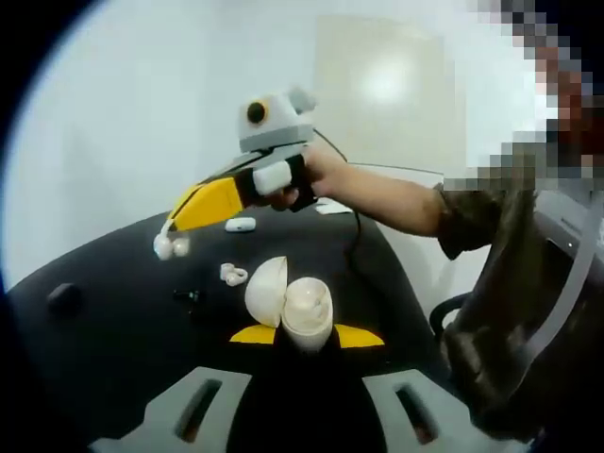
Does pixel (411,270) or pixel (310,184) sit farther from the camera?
pixel (411,270)

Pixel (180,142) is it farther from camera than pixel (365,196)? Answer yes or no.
yes

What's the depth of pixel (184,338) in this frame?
10.6 cm

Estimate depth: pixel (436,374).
7.9 cm

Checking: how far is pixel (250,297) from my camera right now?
9.5 cm

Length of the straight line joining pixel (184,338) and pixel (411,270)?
75.7 cm

